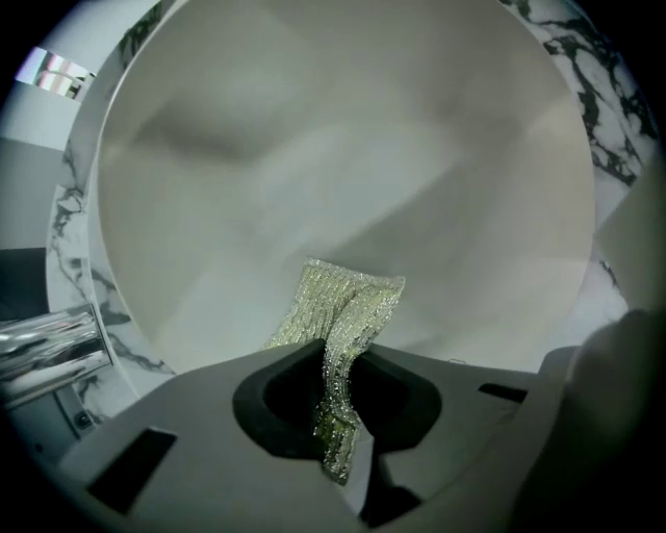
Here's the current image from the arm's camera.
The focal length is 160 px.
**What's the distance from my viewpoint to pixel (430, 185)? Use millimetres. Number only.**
95

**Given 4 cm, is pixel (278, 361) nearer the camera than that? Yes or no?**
no

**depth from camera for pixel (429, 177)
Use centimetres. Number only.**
9.4

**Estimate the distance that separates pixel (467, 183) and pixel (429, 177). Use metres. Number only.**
0.033

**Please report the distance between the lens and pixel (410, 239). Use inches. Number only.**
4.1

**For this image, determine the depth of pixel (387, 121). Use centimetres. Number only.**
8.9

